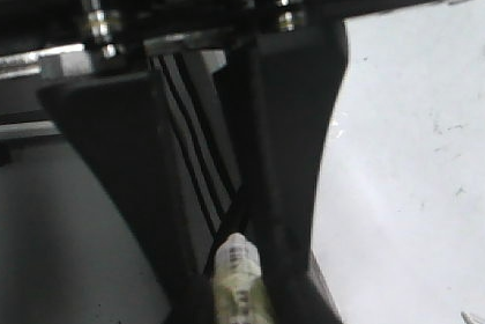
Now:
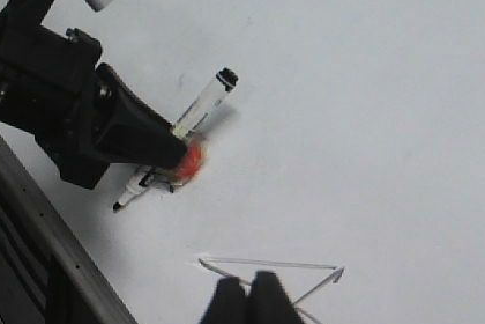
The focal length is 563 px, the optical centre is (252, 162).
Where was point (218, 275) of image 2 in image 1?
out of view
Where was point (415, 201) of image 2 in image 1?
out of view
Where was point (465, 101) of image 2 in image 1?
out of view
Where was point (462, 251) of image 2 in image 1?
out of view
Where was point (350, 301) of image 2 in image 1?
out of view
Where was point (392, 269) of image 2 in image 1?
out of view
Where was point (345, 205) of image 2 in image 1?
out of view
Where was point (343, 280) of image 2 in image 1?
out of view
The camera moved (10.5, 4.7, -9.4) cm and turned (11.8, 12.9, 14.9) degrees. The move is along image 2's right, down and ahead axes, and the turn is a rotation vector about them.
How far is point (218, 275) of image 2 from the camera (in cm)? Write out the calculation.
In image 1: out of view, so can't triangulate
Depth ≈ 37.3 cm
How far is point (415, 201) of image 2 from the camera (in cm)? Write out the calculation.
In image 1: out of view, so can't triangulate
Depth ≈ 34.2 cm
